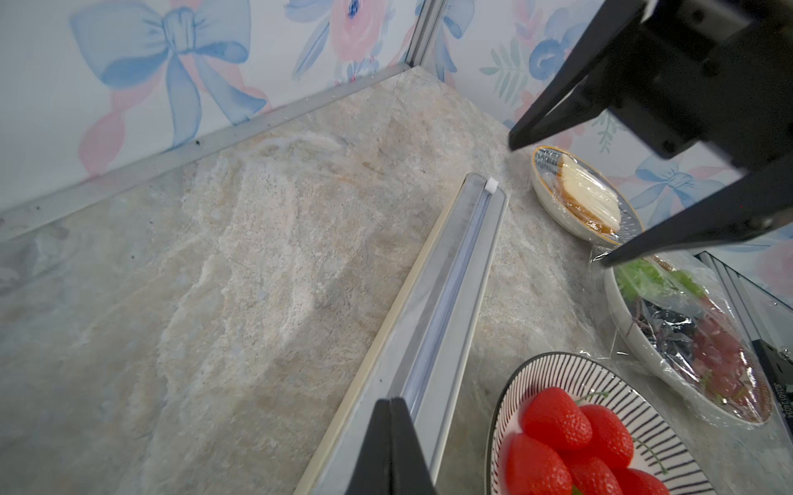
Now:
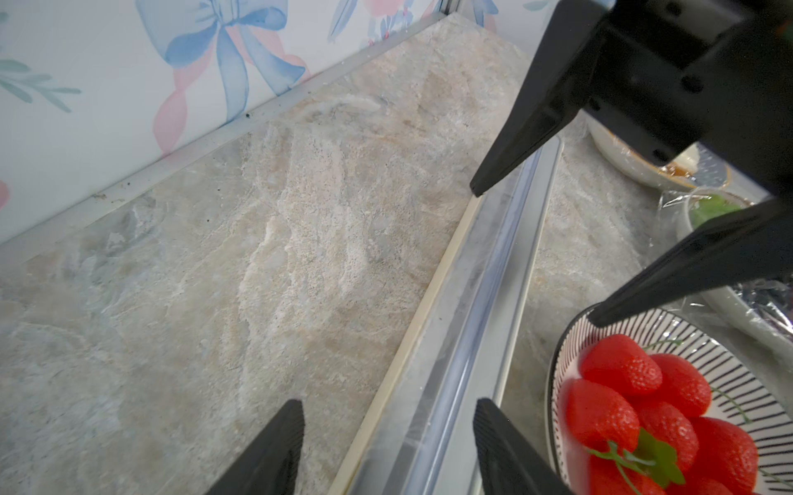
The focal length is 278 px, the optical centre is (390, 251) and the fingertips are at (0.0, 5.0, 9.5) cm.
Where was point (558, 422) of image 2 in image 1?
[498, 483]
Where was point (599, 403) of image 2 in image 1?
[536, 462]
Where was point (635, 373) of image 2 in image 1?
[568, 428]
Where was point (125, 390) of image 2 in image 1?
out of view
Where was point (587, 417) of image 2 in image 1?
[524, 478]
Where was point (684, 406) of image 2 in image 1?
[611, 460]
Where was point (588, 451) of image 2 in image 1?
out of view
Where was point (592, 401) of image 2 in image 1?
[529, 461]
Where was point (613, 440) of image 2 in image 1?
out of view
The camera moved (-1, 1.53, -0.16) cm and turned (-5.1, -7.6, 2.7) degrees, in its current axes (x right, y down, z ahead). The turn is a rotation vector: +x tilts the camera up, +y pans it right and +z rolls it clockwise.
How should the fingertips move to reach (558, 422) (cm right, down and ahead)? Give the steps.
Same point in image 1: (498, 483)
Lens distortion: small, but non-square pixels can throw off triangulation
Estimated depth ~ 17.9 cm
Right of the camera ~ 10.8 cm
Down from the camera ~ 10.3 cm
Offset = (right, down, depth) - fingertips = (10.8, 10.3, 17.9) - (0.0, 5.0, 9.5) = (10.8, 5.3, 8.4) cm
Is that point where the fingertips would close? no
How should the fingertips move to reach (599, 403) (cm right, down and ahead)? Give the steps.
Same point in image 1: (536, 462)
Lens distortion: small, but non-square pixels can throw off triangulation
Estimated depth ~ 17.0 cm
Right of the camera ~ 12.8 cm
Down from the camera ~ 8.7 cm
Offset = (right, down, depth) - fingertips = (12.8, 8.7, 17.0) - (0.0, 5.0, 9.5) = (12.8, 3.7, 7.5) cm
Is that point where the fingertips would close? no
